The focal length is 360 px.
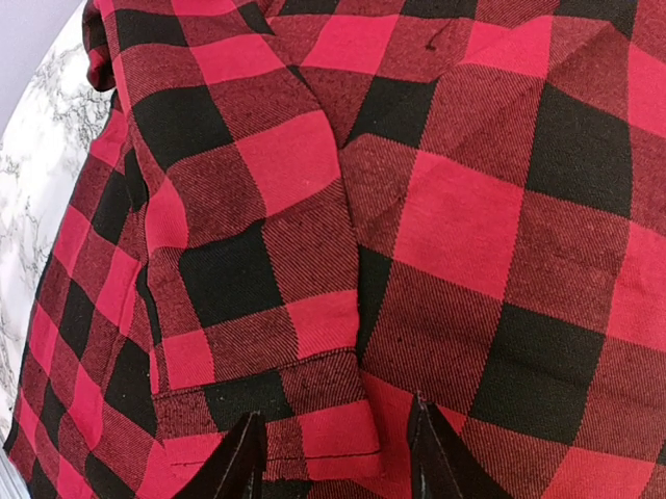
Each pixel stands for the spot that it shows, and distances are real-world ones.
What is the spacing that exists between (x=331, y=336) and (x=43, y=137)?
36.2cm

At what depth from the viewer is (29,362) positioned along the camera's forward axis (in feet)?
0.666

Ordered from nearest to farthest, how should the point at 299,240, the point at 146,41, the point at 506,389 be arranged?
the point at 506,389
the point at 299,240
the point at 146,41

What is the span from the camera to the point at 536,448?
0.289 feet

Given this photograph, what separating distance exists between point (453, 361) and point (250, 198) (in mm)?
97

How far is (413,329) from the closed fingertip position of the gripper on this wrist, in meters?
0.041

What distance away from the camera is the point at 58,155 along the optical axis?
0.250 metres

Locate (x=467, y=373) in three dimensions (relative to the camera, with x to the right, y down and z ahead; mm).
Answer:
(45, 40, 102)

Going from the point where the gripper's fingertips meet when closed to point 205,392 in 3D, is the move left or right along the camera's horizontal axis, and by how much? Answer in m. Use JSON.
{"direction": "left", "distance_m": 0.048}

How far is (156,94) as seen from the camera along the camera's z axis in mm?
139

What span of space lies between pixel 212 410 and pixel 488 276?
0.368 feet

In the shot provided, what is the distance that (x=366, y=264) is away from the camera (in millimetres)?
118

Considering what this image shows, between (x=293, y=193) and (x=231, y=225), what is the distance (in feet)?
0.092

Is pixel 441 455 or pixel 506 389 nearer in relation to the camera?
pixel 441 455

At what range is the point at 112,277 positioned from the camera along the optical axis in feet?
0.587

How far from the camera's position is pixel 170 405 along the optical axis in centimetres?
13.4

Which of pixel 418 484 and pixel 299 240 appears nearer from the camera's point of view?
pixel 418 484

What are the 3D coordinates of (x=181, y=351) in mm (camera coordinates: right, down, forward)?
(-59, 44, 137)

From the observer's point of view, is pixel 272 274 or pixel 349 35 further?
pixel 349 35

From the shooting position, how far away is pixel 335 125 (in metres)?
0.147

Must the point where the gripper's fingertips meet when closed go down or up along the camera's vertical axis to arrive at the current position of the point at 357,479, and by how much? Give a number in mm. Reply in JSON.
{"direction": "down", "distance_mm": 27}

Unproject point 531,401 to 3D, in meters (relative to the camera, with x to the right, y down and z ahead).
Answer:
(0.065, 0.048, 0.092)

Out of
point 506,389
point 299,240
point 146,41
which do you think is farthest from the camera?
point 146,41

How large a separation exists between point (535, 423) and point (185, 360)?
132 mm

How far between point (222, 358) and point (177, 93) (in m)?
0.115

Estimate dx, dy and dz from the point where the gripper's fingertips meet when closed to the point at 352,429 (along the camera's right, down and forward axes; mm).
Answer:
(7, 5, 7)

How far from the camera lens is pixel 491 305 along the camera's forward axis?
0.336 feet
